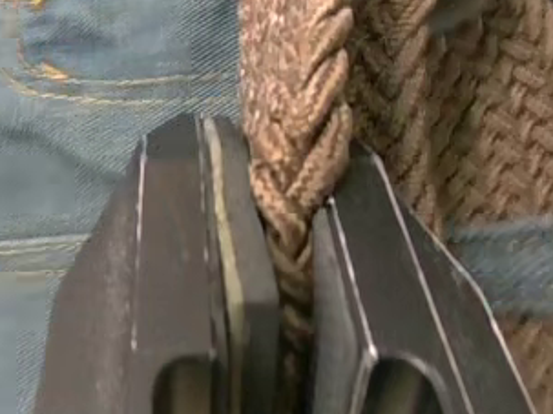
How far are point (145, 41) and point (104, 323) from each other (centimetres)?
14.3 centimetres

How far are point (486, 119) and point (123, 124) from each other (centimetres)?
11.0 centimetres

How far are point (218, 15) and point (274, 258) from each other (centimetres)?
12.6 centimetres

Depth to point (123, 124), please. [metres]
0.189 metres

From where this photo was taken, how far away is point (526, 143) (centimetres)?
10.4 centimetres

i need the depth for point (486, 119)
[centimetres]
10.5 centimetres

